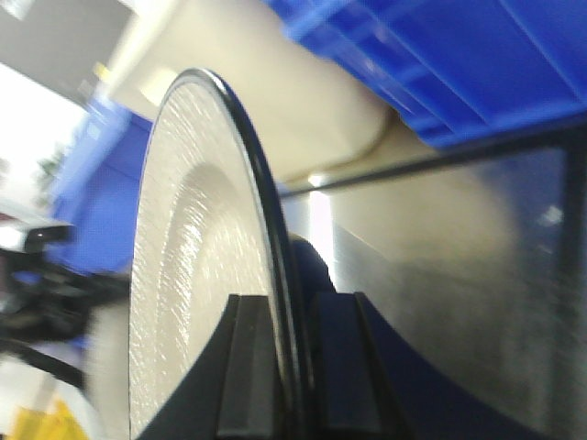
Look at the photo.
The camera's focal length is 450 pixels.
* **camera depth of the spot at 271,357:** 8.6 cm
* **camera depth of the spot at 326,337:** 9.3 cm
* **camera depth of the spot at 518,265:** 28.7 cm
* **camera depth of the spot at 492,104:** 31.9 cm
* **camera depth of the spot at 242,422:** 7.1 cm
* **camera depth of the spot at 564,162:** 29.7 cm
